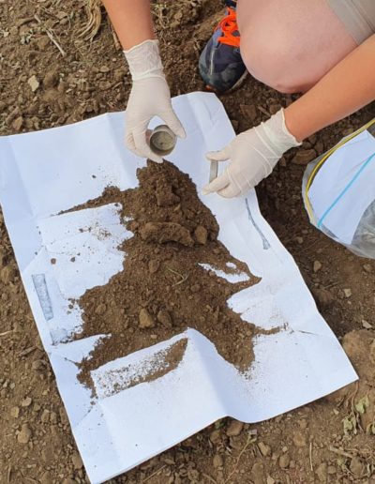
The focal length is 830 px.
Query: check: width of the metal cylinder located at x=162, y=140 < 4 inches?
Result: Yes
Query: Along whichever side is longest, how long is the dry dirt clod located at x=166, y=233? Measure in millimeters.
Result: ~80 millimeters
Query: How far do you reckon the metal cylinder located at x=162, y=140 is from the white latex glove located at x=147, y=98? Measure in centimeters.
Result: ~7.0 centimeters
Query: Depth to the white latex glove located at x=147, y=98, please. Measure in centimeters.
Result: ~129.5 centimeters
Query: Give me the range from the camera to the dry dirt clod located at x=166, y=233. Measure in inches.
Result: ~50.9 inches
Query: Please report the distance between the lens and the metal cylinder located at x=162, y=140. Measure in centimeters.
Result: ~131.9 centimeters
